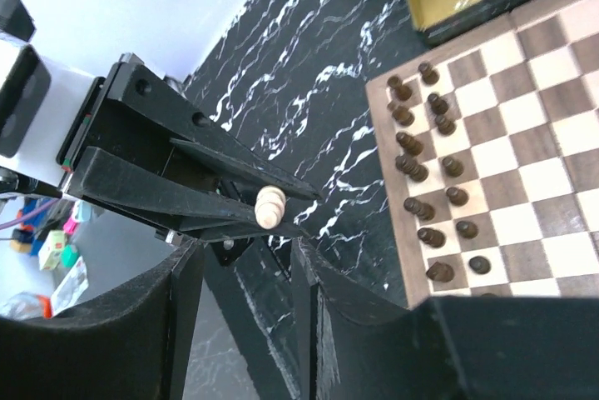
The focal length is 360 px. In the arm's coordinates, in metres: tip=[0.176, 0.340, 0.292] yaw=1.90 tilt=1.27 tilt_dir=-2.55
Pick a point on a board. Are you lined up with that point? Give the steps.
Board: at (527, 83)
Going straight down, the gripper lands at: (426, 282)
Offset right in the image ≈ 0.110 m
Offset up in the image ≈ 0.160 m
Image right, in the arm's axes = (cos(yaw), sin(yaw)) = (cos(1.90), sin(1.90)) = (-0.323, 0.946)
Image up, in the arm's axes = (-sin(yaw), cos(yaw)) = (-0.946, -0.323)
Move = offset right × image right + offset up × image up = 0.110 × (-0.323, 0.946) + 0.160 × (-0.946, -0.323) = (-0.187, 0.052) m
New position = tip + move = (0.176, 0.340) + (-0.187, 0.052) = (-0.011, 0.392) m
Distance to move = √((-0.187)² + 0.052²) = 0.194 m
Lined up (within 0.02 m)? 0.194 ≥ 0.02, so no
